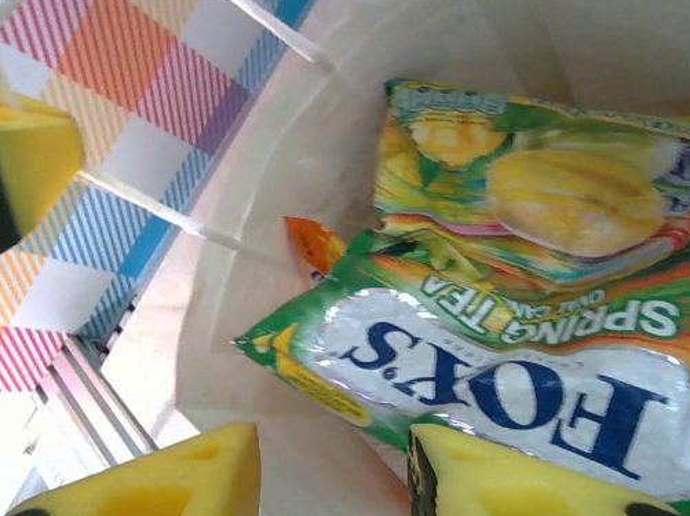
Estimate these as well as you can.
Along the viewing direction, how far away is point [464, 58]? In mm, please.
Roughly 208 mm.
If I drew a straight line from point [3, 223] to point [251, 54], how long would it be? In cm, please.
Roughly 49.4 cm.
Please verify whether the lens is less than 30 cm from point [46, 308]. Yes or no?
No.
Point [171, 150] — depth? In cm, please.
Roughly 58.9 cm.
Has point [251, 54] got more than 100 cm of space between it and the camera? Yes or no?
No.
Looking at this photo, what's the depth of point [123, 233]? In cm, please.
Roughly 59.9 cm.
